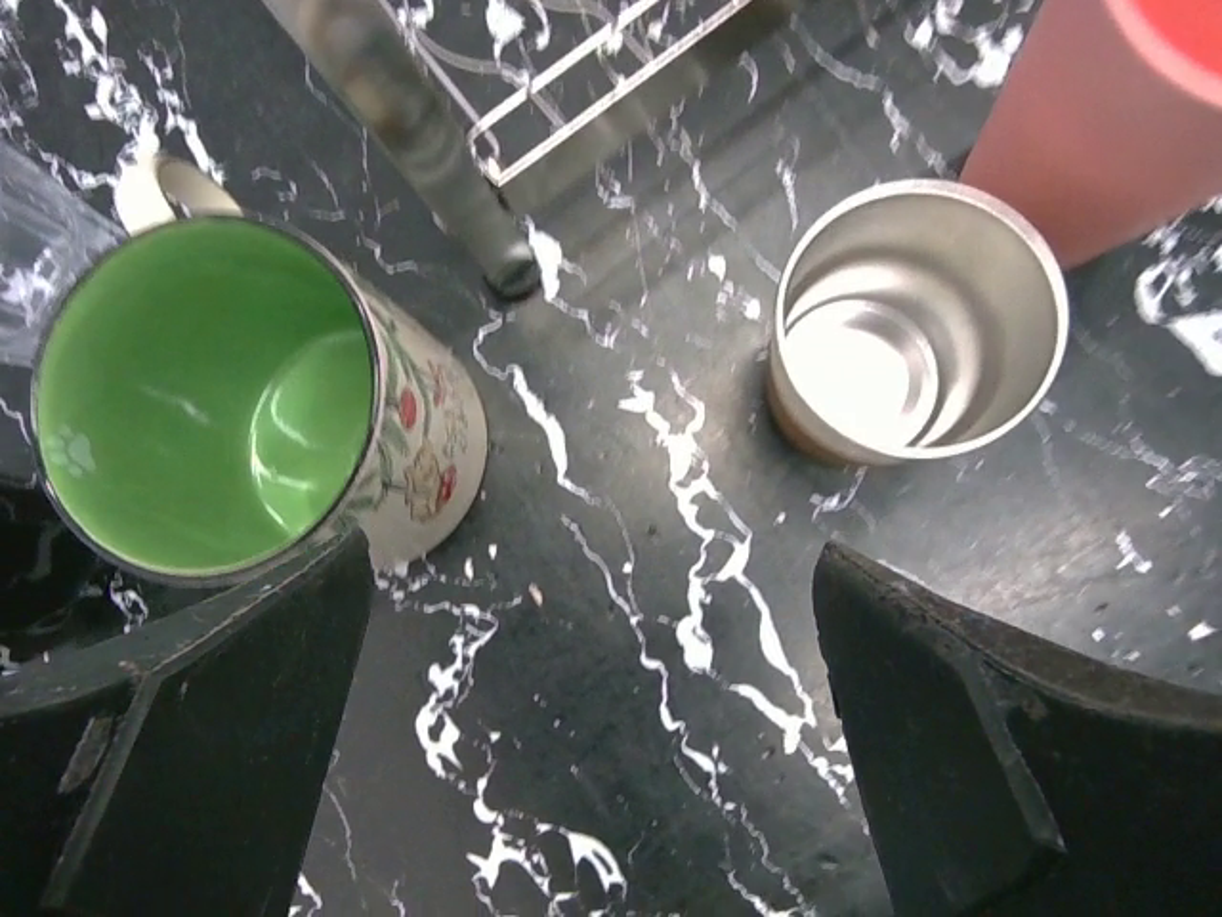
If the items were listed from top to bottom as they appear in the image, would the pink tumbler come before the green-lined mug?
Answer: yes
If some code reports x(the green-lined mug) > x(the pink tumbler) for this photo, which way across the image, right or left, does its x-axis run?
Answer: left
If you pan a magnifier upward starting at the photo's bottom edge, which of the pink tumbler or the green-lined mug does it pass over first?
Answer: the green-lined mug
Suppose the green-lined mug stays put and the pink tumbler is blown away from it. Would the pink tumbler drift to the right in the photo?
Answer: yes
